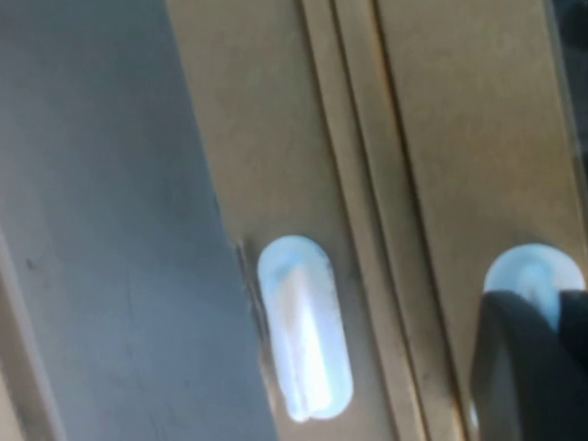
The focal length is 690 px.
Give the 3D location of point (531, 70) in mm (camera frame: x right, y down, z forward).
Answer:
(38, -24, 113)

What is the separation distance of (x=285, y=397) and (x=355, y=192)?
44mm

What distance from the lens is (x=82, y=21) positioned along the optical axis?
14.2cm

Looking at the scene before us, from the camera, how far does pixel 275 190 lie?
132 millimetres

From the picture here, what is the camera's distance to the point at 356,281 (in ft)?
0.429

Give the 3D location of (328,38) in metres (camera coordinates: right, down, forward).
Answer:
(0.006, -0.032, 0.122)

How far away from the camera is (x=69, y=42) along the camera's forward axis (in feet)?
0.473

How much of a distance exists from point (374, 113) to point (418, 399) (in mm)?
55

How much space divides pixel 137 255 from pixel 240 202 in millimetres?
30

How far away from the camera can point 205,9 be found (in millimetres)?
128

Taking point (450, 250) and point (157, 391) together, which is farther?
point (157, 391)

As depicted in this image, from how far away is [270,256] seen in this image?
13.4cm

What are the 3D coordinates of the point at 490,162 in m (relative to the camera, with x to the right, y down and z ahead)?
(0.033, -0.010, 0.118)

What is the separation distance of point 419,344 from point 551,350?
0.038 m

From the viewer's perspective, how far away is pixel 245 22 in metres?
0.126

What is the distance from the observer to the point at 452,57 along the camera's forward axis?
0.381ft

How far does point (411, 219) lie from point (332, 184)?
0.016m

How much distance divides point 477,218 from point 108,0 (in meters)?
0.084

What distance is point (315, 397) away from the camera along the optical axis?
0.440 ft
